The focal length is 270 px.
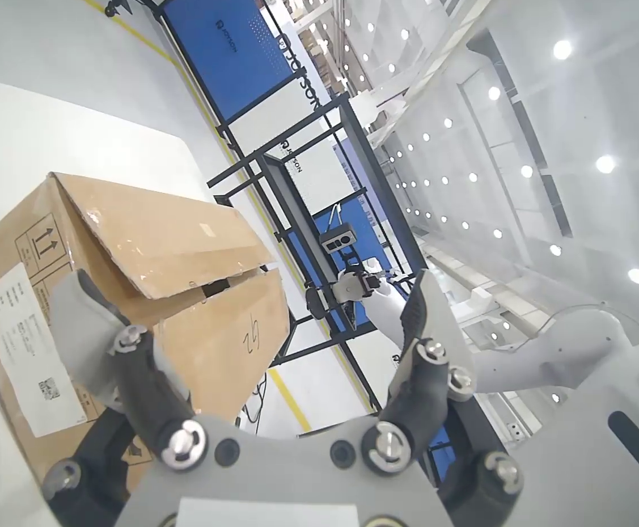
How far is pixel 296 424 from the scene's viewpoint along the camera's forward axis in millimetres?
1816

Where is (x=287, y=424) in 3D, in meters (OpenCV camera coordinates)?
(-0.204, 1.033, 1.715)

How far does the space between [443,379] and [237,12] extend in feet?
12.453

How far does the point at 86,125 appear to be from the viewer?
1.330 ft

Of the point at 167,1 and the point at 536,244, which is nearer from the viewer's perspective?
the point at 167,1

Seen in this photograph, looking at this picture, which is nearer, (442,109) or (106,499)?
(106,499)

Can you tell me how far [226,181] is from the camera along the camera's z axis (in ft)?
8.468

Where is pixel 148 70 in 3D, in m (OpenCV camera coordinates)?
(-1.408, -1.611, 2.011)

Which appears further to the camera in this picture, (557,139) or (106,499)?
(557,139)

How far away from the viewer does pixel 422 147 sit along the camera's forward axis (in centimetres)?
644.6

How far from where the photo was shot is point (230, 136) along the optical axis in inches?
116.45

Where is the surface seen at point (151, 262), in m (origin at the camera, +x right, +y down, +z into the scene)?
(-0.127, 0.000, 0.191)

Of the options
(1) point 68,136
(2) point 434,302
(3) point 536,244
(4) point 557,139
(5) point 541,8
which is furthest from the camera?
(3) point 536,244

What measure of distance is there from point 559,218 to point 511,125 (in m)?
1.660

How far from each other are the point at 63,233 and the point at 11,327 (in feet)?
0.324

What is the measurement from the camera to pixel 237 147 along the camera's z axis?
298.5cm

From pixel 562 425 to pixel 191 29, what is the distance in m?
4.009

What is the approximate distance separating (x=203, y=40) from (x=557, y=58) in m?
4.290

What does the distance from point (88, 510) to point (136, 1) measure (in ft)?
12.863

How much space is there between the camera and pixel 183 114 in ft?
7.551

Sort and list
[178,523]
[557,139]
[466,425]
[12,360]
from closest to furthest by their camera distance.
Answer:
[178,523] < [466,425] < [12,360] < [557,139]

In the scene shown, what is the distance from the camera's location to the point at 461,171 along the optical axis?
593.3cm

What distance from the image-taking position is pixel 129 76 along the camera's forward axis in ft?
5.628
